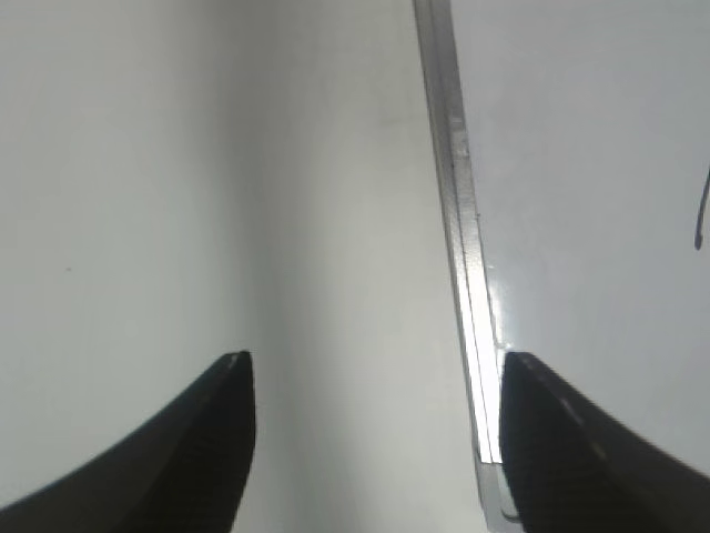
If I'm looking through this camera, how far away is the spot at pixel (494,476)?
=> Approx. 313 millimetres
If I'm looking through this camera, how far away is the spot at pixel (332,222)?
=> Approx. 318 millimetres
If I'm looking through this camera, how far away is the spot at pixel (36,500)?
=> Approx. 67 millimetres
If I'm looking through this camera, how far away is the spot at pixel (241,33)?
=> Approx. 318 millimetres
